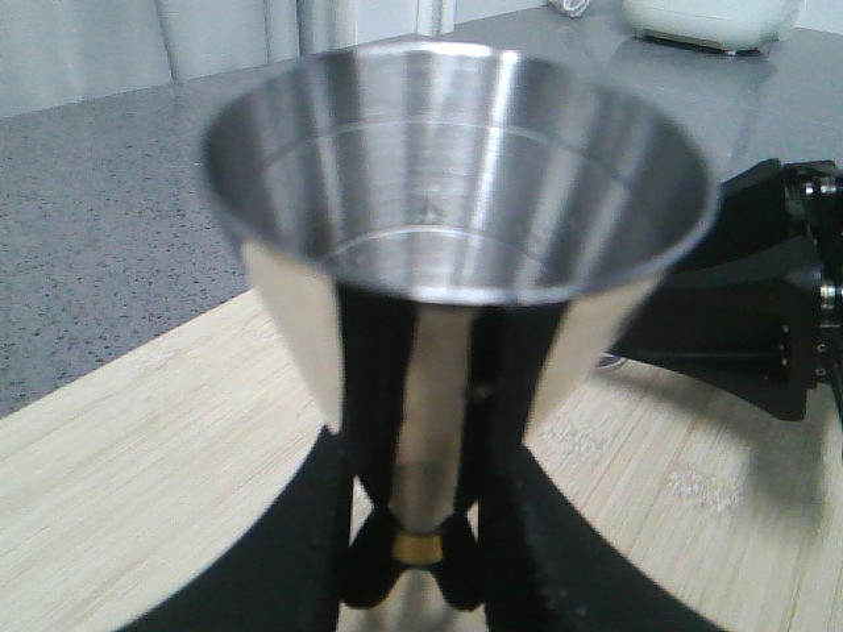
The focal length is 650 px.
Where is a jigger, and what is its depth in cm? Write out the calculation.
Location: (452, 217)
Edge pixels: (422, 568), (423, 43)
Apparent size = sqrt((423 - 422)^2 + (568 - 43)^2) = 525 px
Physical size: about 8.2 cm
Depth = focal length * physical size / apparent size = 650 * 8.2 / 525 = 10.2 cm
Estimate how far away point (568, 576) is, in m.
0.070
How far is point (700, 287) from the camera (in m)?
0.198
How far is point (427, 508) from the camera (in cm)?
9.1
